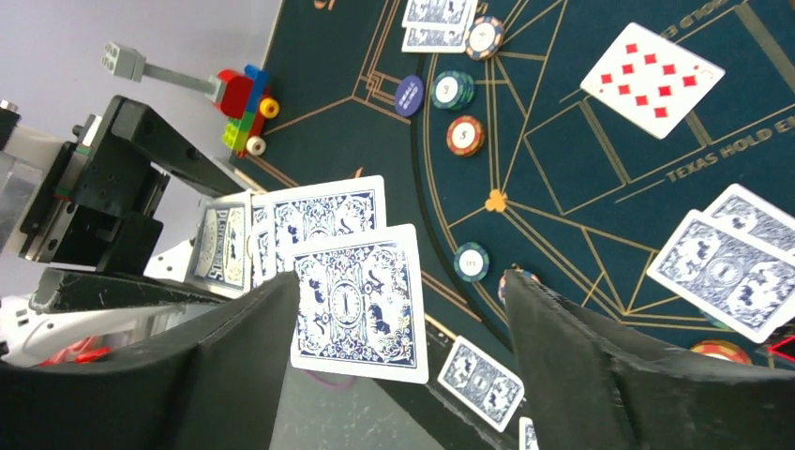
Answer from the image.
**At what distance from the camera does the top card at (650, 79) appear? Answer in cm. Reply in plain English.**
The depth at the top card at (650, 79) is 34.2 cm.

**How wide does the hand have to open to take the top card at (650, 79)? Answer in cm. Reply in plain English.**
Side to side, the width of the top card at (650, 79) is about 8.7 cm.

